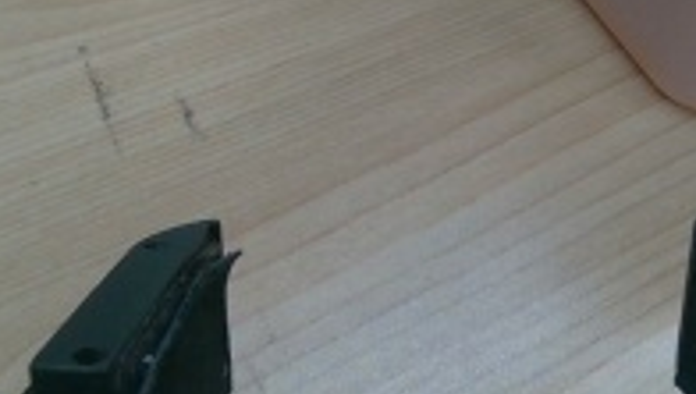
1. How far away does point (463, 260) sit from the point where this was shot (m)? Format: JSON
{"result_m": 0.193}
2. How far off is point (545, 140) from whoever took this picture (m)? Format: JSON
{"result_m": 0.210}
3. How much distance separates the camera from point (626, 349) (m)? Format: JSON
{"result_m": 0.180}
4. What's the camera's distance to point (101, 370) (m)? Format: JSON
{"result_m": 0.068}
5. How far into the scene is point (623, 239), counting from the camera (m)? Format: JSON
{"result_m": 0.194}
